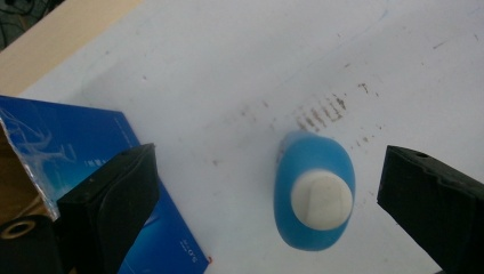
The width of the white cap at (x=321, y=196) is three centimetres.
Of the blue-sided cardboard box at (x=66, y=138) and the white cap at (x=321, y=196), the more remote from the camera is the blue-sided cardboard box.
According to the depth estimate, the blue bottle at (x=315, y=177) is thirteen centimetres from the camera.
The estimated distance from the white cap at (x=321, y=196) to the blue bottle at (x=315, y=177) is one centimetre.
